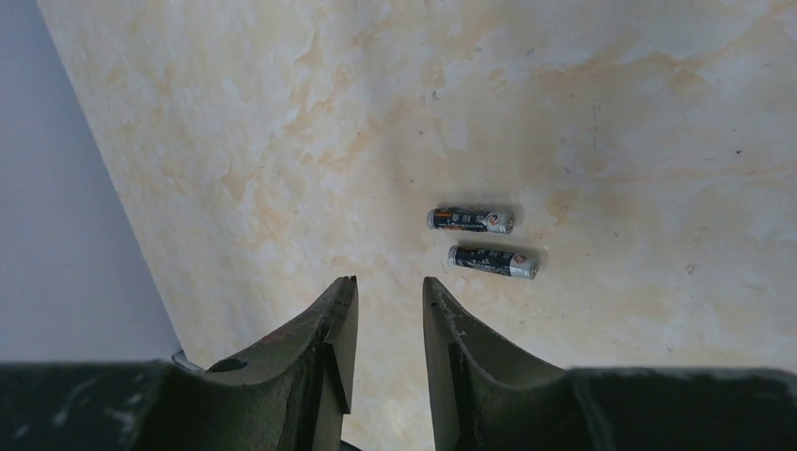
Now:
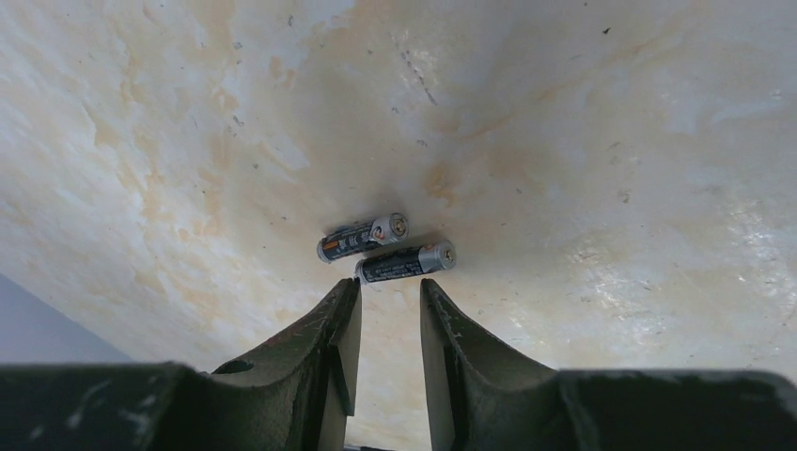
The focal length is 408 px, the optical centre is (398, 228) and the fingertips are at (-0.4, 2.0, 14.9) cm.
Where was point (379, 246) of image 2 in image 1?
[485, 231]
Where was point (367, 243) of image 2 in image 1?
[478, 224]
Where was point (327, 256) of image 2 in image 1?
[435, 221]
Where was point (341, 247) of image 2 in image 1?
[453, 219]
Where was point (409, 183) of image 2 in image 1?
[536, 195]
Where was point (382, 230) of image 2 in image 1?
[498, 218]
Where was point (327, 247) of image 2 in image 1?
[439, 215]
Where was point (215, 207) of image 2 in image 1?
[358, 148]
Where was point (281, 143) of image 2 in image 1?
[456, 125]
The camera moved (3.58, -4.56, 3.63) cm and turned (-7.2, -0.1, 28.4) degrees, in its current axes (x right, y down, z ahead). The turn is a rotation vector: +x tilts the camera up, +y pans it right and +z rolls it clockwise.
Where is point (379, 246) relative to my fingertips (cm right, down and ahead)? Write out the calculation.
Same point in image 1: (485, 231)
Lens distortion: small
With the camera's turn undone = (485, 231) rotated by (7.2, 0.1, -28.4) degrees = (465, 139)
Parallax in y = 139 − 246 = -107 px
Pixels from centre = 139 − 228 = -89 px
Depth = (focal length × move down − pixels from centre × move ahead) ÷ parallax = (408 × (-4.56) − (-89) × 3.63) ÷ (-107) = (-1860.48 − (-323.07)) ÷ (-107) = -1537.41 ÷ (-107) = 14.4 cm
Right of the camera = (x − centre x) × depth ÷ focal length = (379 − 398) × 14.4 ÷ 408 = -0.7 cm
Down from the camera = (y − centre y) × depth ÷ focal length = (246 − 228) × 14.4 ÷ 408 = 0.6 cm
Offset = (right, down, depth) − fingertips = (-0.7, 0.6, 14.4) − (-0.4, 2.0, 14.9) = (-0.3, -1.4, -0.5) cm
Between the fingers? maybe
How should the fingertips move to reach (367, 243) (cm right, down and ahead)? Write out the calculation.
Same point in image 1: (478, 224)
Lens distortion: small
With the camera's turn undone = (478, 224) rotated by (7.2, 0.1, -28.4) degrees = (456, 136)
Parallax in y = 136 − 243 = -107 px
Pixels from centre = 136 − 228 = -92 px
Depth = (focal length × move down − pixels from centre × move ahead) ÷ parallax = (408 × (-4.56) − (-92) × 3.63) ÷ (-107) = (-1860.48 − (-333.96)) ÷ (-107) = -1526.52 ÷ (-107) = 14.3 cm
Right of the camera = (x − centre x) × depth ÷ focal length = (367 − 398) × 14.3 ÷ 408 = -1.1 cm
Down from the camera = (y − centre y) × depth ÷ focal length = (243 − 228) × 14.3 ÷ 408 = 0.5 cm
Offset = (right, down, depth) − fingertips = (-1.1, 0.5, 14.3) − (-0.4, 2.0, 14.9) = (-0.7, -1.5, -0.6) cm
Between the fingers? maybe
